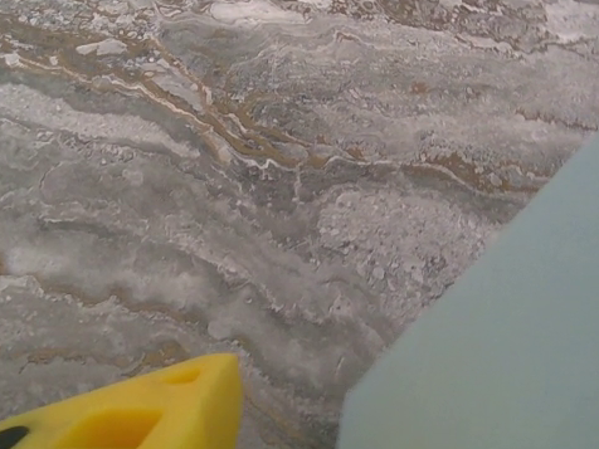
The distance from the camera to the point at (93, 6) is nineteen centimetres.
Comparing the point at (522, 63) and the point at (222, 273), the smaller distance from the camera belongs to the point at (222, 273).
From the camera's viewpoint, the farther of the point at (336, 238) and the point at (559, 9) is the point at (559, 9).
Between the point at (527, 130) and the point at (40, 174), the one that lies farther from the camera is the point at (527, 130).
